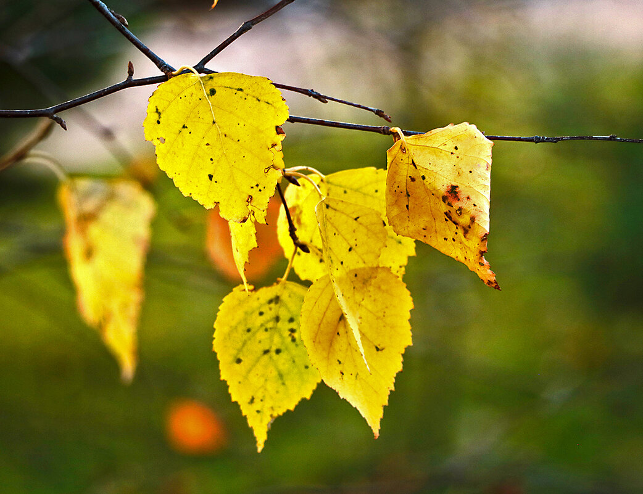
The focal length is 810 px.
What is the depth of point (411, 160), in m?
0.248
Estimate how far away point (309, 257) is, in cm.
28.3
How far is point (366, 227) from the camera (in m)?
0.260
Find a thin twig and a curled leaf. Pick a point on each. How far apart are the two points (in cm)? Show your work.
Thin twig: pixel (332, 98), depth ≈ 24.1 cm
Curled leaf: pixel (443, 193), depth ≈ 24.6 cm
Gap across the image ≈ 4.4 cm
Depth gap = 24.6 - 24.1 = 0.5 cm
Straight-line distance = √(gap across the image² + depth gap²) = √(4.4² + 0.5²) = 4.4 cm
